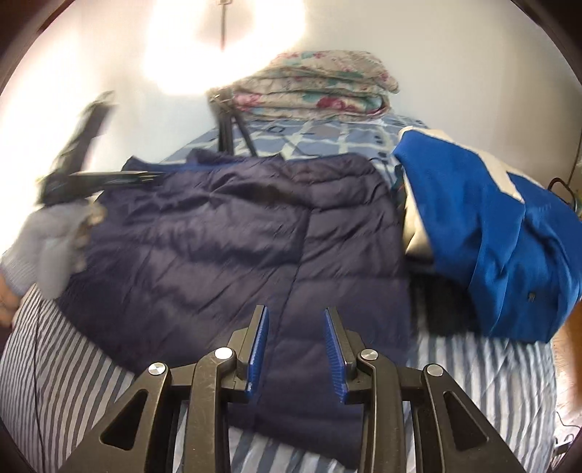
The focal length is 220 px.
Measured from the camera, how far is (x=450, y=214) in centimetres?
16.6

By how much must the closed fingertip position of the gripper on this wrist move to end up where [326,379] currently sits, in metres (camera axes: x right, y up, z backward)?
(0.022, -0.057, -0.016)

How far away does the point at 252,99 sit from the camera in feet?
2.399

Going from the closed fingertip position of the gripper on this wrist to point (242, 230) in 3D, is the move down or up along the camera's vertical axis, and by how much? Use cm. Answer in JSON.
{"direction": "up", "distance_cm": 6.2}

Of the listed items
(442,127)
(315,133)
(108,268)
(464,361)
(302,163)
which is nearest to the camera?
(464,361)

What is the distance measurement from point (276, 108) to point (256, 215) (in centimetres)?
72.5

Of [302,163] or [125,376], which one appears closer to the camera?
[125,376]

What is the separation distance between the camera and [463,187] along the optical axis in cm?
18.1

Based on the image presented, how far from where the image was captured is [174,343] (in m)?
0.164

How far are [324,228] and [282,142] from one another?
1.450ft

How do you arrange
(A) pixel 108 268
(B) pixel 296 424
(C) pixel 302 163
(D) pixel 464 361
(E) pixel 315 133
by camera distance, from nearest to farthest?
1. (B) pixel 296 424
2. (D) pixel 464 361
3. (A) pixel 108 268
4. (C) pixel 302 163
5. (E) pixel 315 133

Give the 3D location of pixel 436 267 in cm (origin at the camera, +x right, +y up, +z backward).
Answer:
(12.1, -1.4, -16.5)

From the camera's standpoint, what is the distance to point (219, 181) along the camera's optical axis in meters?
0.327

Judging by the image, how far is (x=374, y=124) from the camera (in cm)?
73.8

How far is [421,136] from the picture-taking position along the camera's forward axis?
219 millimetres

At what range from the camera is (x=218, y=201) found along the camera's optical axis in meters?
0.298

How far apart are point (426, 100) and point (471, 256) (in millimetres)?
1348

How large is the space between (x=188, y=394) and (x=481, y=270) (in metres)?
0.217

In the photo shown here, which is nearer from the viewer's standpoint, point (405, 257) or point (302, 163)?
point (405, 257)

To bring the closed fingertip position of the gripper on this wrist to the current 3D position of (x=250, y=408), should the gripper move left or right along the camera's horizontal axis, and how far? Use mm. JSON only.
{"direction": "left", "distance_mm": 34}

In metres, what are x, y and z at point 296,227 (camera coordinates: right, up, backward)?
(0.001, 0.027, -0.249)

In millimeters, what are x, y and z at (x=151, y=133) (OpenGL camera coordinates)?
(-482, 398, -552)

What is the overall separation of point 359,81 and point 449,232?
764mm

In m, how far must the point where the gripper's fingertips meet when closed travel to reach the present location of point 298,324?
0.050

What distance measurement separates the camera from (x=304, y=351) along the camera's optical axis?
16.1 centimetres

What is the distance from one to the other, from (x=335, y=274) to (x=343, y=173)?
0.176m

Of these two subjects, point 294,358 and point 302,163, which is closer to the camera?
point 294,358
